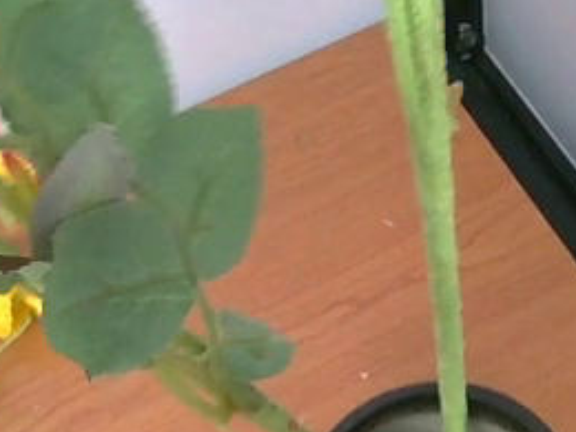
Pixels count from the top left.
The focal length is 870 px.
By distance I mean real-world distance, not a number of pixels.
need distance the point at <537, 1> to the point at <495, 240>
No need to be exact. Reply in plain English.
The straight-line distance between the point at <537, 1> and the point at <495, 240> is 6 inches.
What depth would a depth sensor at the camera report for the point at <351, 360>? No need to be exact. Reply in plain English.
The z-distance from the camera to the point at <351, 360> is 19 inches.
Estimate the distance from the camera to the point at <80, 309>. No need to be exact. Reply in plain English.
Measured from the camera, the point at <80, 309> is 6 inches away.
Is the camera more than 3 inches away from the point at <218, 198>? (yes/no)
Yes.
